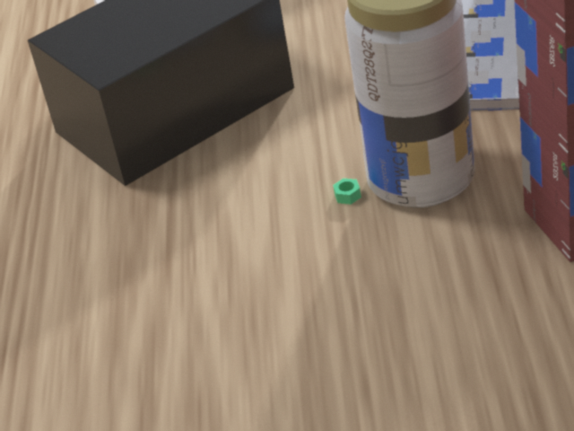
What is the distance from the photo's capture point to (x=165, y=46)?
94.8 centimetres

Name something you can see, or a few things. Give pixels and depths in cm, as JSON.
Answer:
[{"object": "nut", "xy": [347, 191], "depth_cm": 91.9}]

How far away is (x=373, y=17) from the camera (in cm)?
82.2

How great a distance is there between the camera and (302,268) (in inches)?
34.72

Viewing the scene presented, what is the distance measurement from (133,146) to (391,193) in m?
0.182

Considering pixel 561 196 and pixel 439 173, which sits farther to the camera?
pixel 439 173

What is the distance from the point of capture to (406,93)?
33.33 inches

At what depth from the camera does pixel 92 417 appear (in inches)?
31.88

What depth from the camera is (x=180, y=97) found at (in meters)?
0.967

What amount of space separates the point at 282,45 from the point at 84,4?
0.237 meters

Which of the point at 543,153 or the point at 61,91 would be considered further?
the point at 61,91

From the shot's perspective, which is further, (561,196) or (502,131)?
(502,131)

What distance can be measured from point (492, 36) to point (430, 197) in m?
0.187

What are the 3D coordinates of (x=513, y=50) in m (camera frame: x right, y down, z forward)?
(0.161, -0.117, 1.012)

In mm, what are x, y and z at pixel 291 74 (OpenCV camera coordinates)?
(4, -101, 1024)

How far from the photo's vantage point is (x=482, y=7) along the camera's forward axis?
3.479ft

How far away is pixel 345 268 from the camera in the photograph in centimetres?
87.6

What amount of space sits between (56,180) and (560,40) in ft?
1.280
